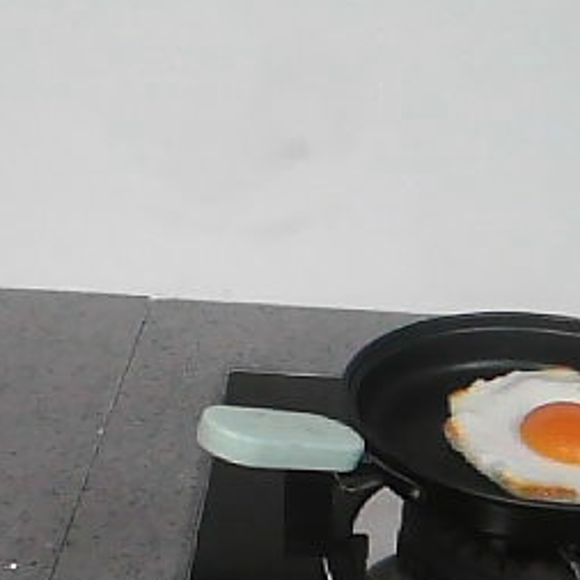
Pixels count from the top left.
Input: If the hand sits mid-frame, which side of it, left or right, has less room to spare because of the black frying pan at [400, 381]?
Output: right
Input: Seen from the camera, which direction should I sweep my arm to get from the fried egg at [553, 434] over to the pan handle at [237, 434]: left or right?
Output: left
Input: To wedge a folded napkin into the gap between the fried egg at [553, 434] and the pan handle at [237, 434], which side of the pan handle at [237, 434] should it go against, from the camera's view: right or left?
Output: right
